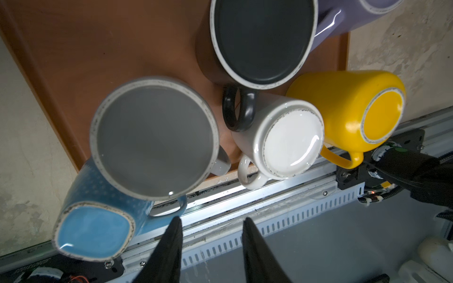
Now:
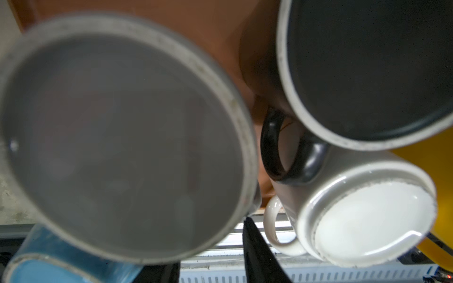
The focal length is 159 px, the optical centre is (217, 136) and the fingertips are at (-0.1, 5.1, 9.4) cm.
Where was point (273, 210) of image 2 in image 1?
[242, 166]
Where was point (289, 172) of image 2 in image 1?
[239, 119]
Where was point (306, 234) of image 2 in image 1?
[260, 159]
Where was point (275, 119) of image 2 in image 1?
[230, 95]
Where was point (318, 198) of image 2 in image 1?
[260, 133]
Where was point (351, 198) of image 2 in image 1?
[277, 126]
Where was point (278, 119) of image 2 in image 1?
[233, 94]
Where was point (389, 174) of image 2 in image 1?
[291, 107]
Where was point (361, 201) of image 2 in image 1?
[282, 128]
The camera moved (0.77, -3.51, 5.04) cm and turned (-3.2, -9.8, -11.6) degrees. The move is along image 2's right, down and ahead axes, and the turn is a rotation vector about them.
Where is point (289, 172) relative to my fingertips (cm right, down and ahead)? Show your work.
Match in image 1: (239, 119)
Lens distortion: small
Without the rotation = (239, 119) rotated by (3.2, 9.8, 11.6) degrees = (272, 117)
Shift in y = 117 - 172 = -55 px
Pixels from centre = 117 - 136 = -19 px
Depth = (focal length × move down - pixels from centre × move ahead) / shift = (159 × (-3.51) - (-19) × 5.04) / (-55) = (-558.09 - (-95.76)) / (-55) = -462.33 / (-55) = 8.4 cm
Right of the camera = (x - centre x) × depth / focal length = (289 - 217) × 8.4 / 159 = 3.8 cm
Down from the camera = (y - centre y) × depth / focal length = (172 - 136) × 8.4 / 159 = 1.9 cm
From the fingertips = (right, down, depth) - fingertips = (3.8, 1.9, 8.4) - (-0.1, 5.1, 9.4) = (3.9, -3.2, -1.0) cm
If I closed now, would that point be between the fingertips? no
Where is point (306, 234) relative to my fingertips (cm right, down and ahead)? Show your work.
Match in image 1: (260, 159)
Lens distortion: small
Without the rotation = (260, 159) rotated by (3.2, 9.8, 11.6) degrees = (285, 163)
Shift in y = 163 - 234 = -71 px
Pixels from centre = 163 - 136 = 27 px
Depth = (focal length × move down - pixels from centre × move ahead) / shift = (159 × (-3.51) - 27 × 5.04) / (-71) = (-558.09 - 136.08) / (-71) = -694.17 / (-71) = 9.8 cm
Right of the camera ≈ 5.5 cm
Down from the camera ≈ 5.6 cm
From the fingertips = (right, down, depth) - fingertips = (5.5, 5.6, 9.8) - (-0.1, 5.1, 9.4) = (5.6, 0.5, 0.4) cm
If I closed now, would that point be between the fingertips? no
